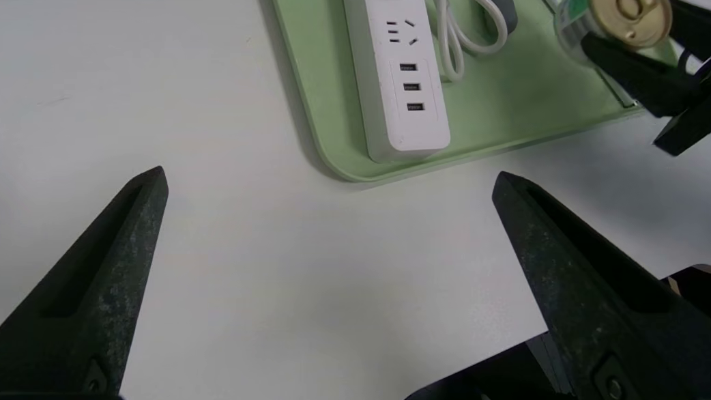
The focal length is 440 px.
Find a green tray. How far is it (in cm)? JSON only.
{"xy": [530, 97], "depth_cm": 36.2}
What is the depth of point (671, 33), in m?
0.317
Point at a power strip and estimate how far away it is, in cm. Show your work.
Position in the image: (387, 17)
Opposite edges: (353, 57), (433, 44)
Span in pixels = √((433 − 353)² + (57 − 44)²) = 81 px
Real span ≈ 5.5 cm
Depth = focal length × real span ÷ span in pixels = 440 × 5.5 ÷ 81 = 29.9 cm
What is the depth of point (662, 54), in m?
0.417
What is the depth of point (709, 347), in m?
0.072
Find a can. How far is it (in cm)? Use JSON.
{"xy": [618, 7], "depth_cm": 27.7}
